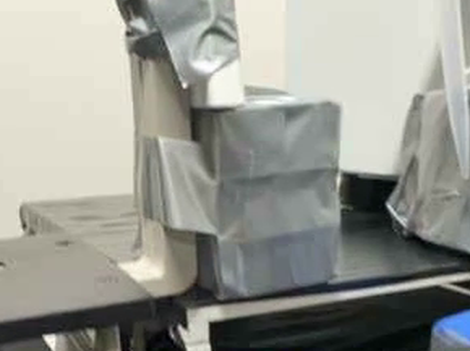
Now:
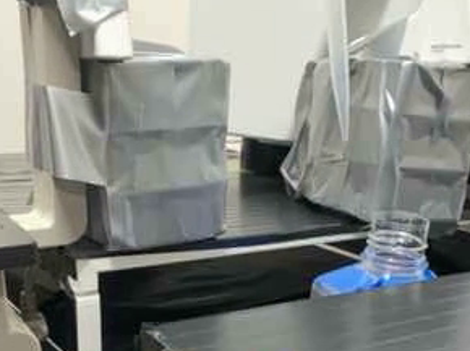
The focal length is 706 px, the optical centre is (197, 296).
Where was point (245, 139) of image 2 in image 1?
[343, 175]
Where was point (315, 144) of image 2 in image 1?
[426, 180]
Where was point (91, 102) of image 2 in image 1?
[201, 151]
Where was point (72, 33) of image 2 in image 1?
[184, 85]
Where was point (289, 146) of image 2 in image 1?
[394, 181]
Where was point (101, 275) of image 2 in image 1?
[212, 325]
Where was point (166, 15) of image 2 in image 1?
[255, 52]
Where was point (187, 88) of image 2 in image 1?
[297, 131]
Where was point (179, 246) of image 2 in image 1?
[290, 292]
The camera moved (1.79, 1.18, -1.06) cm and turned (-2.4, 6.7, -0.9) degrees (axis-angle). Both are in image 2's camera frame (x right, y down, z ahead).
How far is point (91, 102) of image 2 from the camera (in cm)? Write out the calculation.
Same point in image 1: (201, 151)
Lens distortion: small
Corrected for the turn = (201, 151) rotated by (2.4, -6.7, 0.9) degrees = (120, 118)
Parallax in x = 120 - 91 = 29 px
Pixels from centre = 120 - 197 = -77 px
Depth = (focal length * move right - pixels from centre * move ahead) / parallax = (706 * 1.79 - (-77) * (-1.06)) / 29 = (1263.74 - 81.62) / 29 = 1182.12 / 29 = 40.8 cm
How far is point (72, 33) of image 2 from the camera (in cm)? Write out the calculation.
Same point in image 1: (184, 85)
Lens distortion: small
Corrected for the turn = (184, 85) rotated by (2.4, -6.7, 0.9) degrees = (104, 49)
Parallax in x = 104 - 72 = 32 px
Pixels from centre = 104 - 197 = -93 px
Depth = (focal length * move right - pixels from centre * move ahead) / parallax = (706 * 1.79 - (-93) * (-1.06)) / 32 = (1263.74 - 98.58) / 32 = 1165.16 / 32 = 36.4 cm
